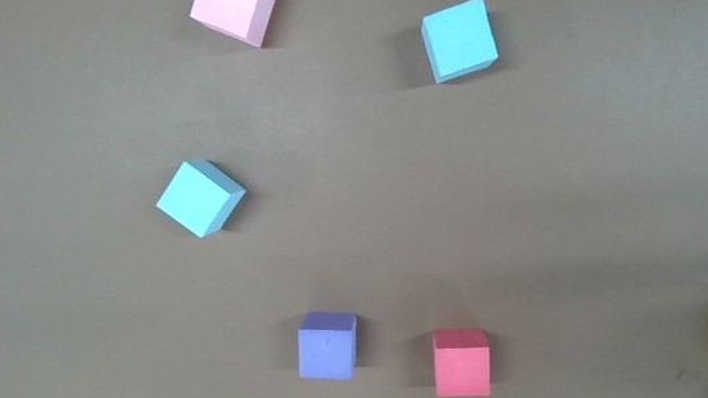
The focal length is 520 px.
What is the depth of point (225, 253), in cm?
63.0
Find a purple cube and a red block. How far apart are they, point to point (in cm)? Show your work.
Purple cube: at (327, 342), depth: about 58.6 cm
Red block: at (461, 362), depth: about 58.1 cm
Gap in the image plane: about 15.2 cm
Depth gap = 58.6 - 58.1 = 0.5 cm
Straight-line distance = sqrt(gap in the image plane^2 + depth gap^2) = sqrt(15.2^2 + 0.5^2) = 15.2 cm
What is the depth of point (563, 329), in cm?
63.1
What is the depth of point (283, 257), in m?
0.628
